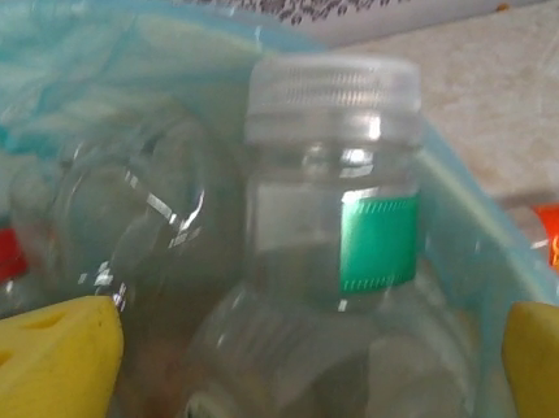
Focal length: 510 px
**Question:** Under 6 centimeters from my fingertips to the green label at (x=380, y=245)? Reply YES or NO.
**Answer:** YES

